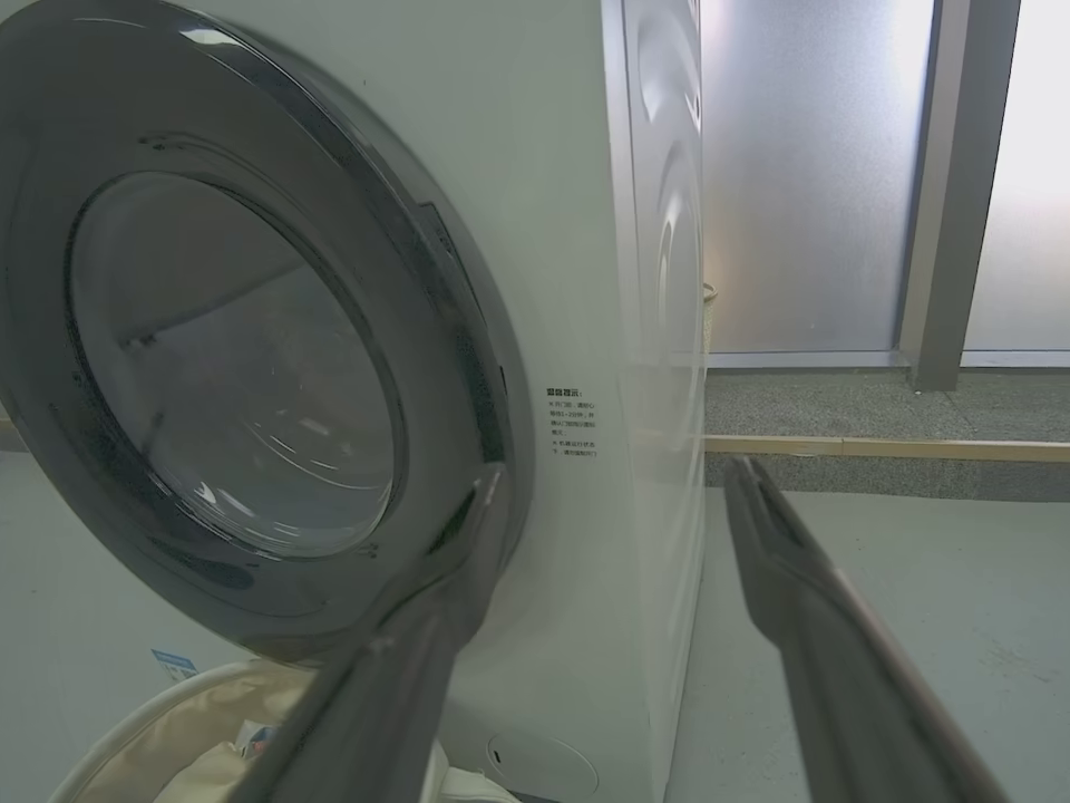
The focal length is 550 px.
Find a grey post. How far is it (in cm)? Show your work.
Position in the image: (949, 189)
Edges: (917, 190), (990, 198)
Size in the image = √((990 - 917)² + (198 - 190)²) = 73 px
Real size ≈ 13.1 cm
Depth = focal length · real size / size in the image = 550 · 13.1 / 73 = 98.7 cm
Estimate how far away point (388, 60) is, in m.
0.278
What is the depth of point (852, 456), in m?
1.010
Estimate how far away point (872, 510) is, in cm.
98.4
